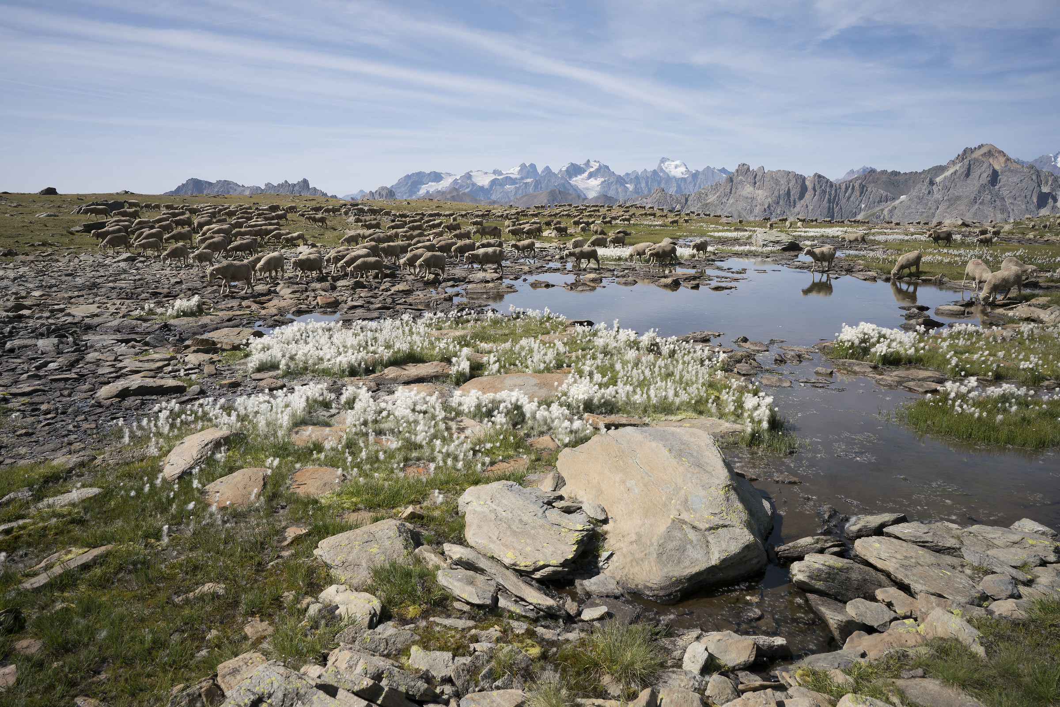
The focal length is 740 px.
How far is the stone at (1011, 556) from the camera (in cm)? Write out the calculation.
Edges: (989, 555), (1039, 555)
True size ≈ 24.3 cm
Size in the image = 1039 − 989 = 50 px
Depth = focal length × true size ÷ size in the image = 740 × 24.3 ÷ 50 = 359.6 cm
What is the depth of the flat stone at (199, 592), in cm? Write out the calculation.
Edges: (174, 599), (225, 589)
True size ≈ 22.7 cm
Size in the image = √((225 − 174)² + (599 − 589)²) = 52 px
Depth = focal length × true size ÷ size in the image = 740 × 22.7 ÷ 52 = 323.0 cm
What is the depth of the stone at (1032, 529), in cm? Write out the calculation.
Edges: (1011, 525), (1059, 535)
True size ≈ 26.0 cm
Size in the image = √((1059 − 1011)² + (535 − 525)²) = 49 px
Depth = focal length × true size ÷ size in the image = 740 × 26.0 ÷ 49 = 392.7 cm
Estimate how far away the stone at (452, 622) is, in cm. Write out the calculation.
Edges: (429, 620), (474, 625)
True size ≈ 18.3 cm
Size in the image = √((474 − 429)² + (625 − 620)²) = 45 px
Depth = focal length × true size ÷ size in the image = 740 × 18.3 ÷ 45 = 300.9 cm
